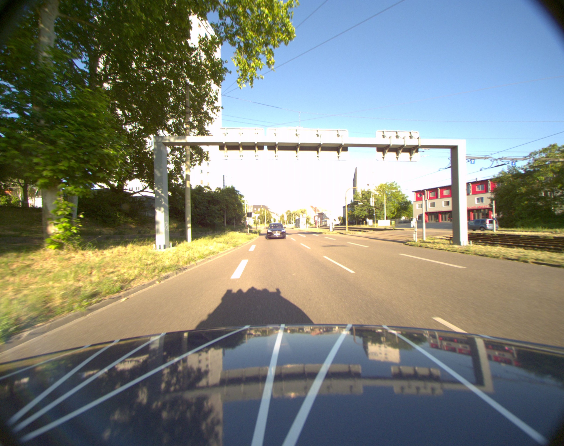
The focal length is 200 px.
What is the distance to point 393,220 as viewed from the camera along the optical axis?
69194 mm

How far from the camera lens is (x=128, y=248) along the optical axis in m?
9.46

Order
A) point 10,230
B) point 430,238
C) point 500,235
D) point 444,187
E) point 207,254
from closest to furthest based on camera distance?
point 207,254 → point 10,230 → point 430,238 → point 500,235 → point 444,187

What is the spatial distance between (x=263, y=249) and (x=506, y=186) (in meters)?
49.6

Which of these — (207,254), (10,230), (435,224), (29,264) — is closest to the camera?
(29,264)

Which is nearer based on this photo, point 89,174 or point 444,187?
point 89,174

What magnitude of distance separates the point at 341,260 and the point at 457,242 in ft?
25.4

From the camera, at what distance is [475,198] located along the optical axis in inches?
2329

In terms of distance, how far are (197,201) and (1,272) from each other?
22403mm

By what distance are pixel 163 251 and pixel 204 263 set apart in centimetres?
298

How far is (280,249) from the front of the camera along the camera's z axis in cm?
1213

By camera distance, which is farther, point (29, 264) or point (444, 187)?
point (444, 187)

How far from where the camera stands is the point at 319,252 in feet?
34.3

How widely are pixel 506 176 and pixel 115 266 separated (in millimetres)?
60934

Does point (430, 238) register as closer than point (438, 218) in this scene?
Yes

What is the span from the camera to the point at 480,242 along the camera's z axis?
13.4 metres

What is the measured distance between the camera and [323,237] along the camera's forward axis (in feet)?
67.4

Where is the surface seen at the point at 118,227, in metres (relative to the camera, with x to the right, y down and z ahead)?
(-14.27, 0.17, 17.13)

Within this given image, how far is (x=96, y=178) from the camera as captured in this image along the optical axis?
6420mm

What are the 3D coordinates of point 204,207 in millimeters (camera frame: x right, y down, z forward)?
(-11021, -2493, 27798)

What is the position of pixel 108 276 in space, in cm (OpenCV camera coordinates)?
(-508, 147, 576)

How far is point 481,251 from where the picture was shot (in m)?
9.39

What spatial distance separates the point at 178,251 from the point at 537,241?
2357cm
